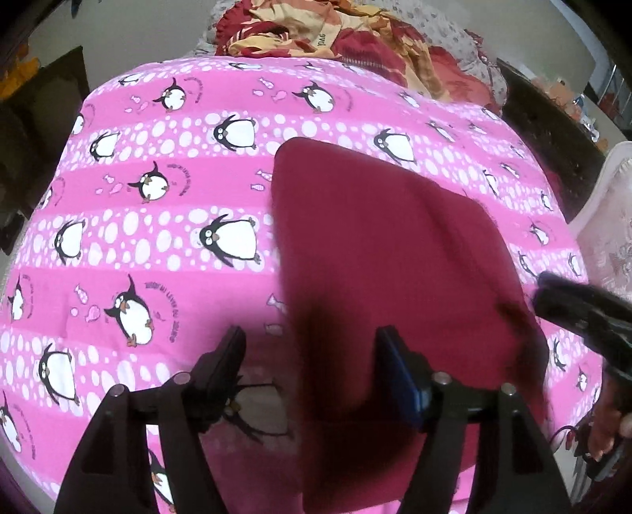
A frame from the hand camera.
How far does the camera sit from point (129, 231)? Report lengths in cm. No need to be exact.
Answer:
The depth at point (129, 231) is 18 centimetres.
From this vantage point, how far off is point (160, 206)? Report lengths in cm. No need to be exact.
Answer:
From the lens, point (160, 206) is about 20 centimetres away.
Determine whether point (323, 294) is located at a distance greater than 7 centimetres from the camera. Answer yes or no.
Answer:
Yes
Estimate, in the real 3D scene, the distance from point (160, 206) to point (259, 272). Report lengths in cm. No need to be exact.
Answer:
distance from point (160, 206) to point (259, 272) is roughly 12 centimetres
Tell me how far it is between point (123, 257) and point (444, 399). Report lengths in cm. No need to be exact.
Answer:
The distance of point (123, 257) from point (444, 399) is about 24 centimetres.
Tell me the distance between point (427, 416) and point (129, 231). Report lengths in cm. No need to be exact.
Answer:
The real-world distance between point (427, 416) and point (129, 231) is approximately 25 centimetres.
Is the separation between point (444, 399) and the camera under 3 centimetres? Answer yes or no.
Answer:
No
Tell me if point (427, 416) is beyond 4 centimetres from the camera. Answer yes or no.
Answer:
Yes
